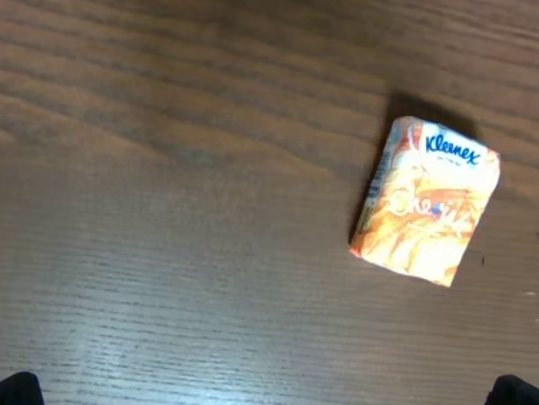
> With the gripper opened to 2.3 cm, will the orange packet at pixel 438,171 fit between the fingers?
Nope.
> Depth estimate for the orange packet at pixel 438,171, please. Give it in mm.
It's about 226 mm away.
